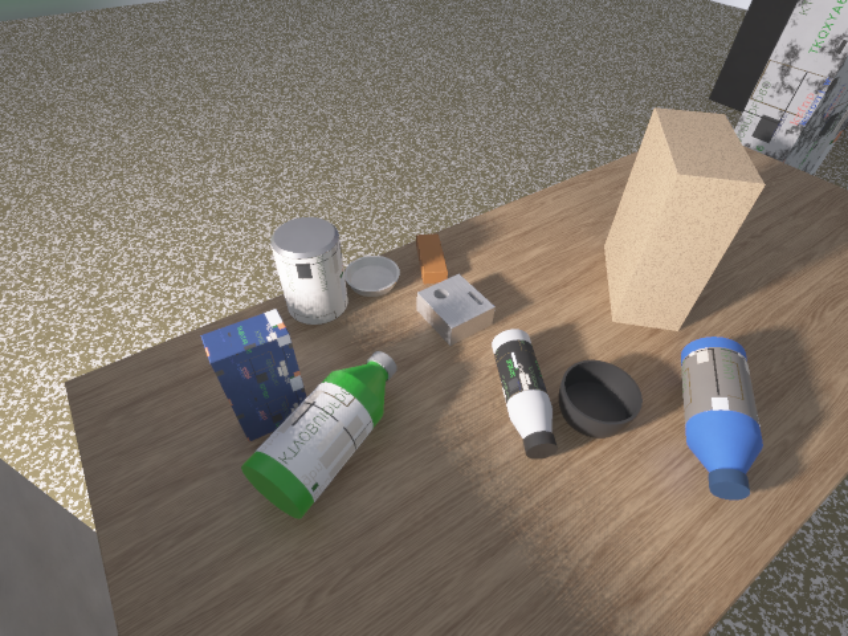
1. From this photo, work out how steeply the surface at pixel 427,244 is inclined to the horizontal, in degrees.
0
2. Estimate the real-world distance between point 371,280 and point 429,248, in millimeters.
92
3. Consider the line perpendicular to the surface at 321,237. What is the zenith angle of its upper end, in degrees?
0
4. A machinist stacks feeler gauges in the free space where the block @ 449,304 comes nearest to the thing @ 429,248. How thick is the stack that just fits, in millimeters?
21
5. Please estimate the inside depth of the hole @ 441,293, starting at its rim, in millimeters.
14
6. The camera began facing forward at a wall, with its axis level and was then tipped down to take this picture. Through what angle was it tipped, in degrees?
46
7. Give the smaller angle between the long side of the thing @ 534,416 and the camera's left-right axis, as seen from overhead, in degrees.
85
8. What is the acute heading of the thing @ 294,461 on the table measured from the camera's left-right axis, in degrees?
58
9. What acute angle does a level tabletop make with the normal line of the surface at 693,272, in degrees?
0
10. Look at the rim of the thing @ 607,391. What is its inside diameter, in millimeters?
73
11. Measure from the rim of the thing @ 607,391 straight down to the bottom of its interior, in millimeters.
30
